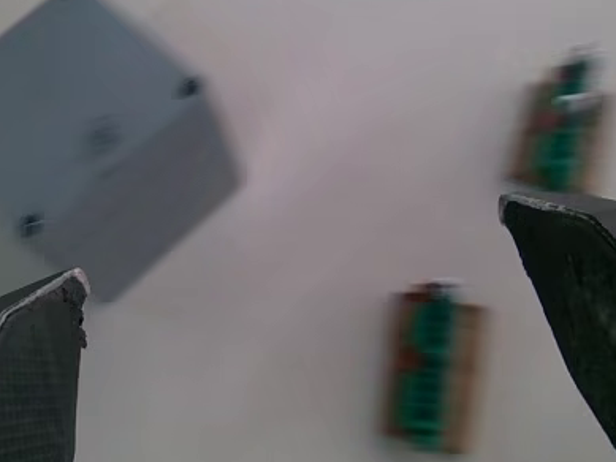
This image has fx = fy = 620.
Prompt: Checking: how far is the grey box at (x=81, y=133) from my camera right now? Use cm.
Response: approx. 16.8 centimeters

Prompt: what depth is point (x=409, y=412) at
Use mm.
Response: approx. 172 millimeters

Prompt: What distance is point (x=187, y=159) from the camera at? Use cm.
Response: approx. 18.6 centimeters

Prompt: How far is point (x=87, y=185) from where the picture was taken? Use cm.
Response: approx. 16.1 centimeters

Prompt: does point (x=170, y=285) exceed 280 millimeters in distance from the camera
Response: no

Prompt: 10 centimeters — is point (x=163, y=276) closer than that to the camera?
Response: no

